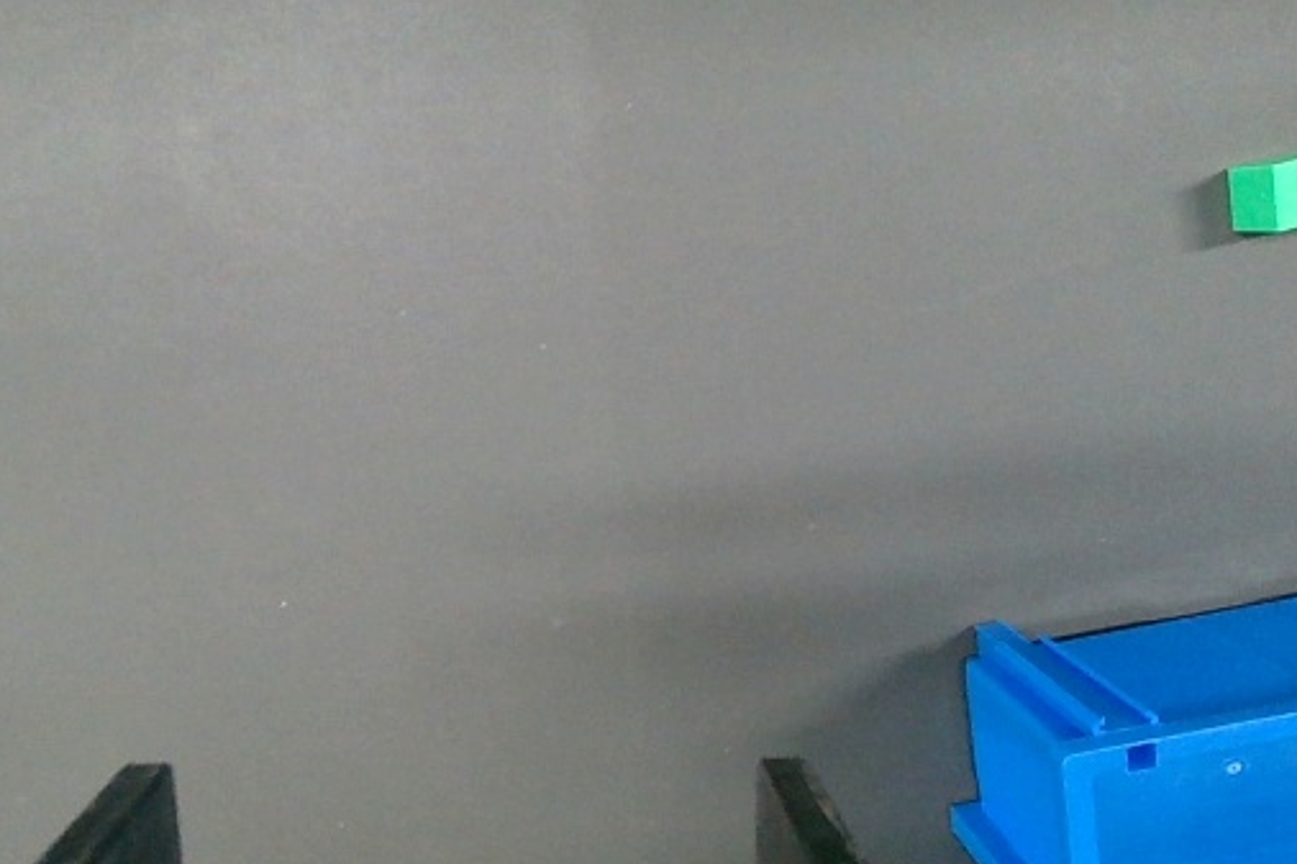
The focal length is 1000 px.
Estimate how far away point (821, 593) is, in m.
0.582
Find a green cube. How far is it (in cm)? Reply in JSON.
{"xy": [1290, 193], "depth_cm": 50.9}
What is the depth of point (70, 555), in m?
0.571
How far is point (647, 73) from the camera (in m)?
0.523
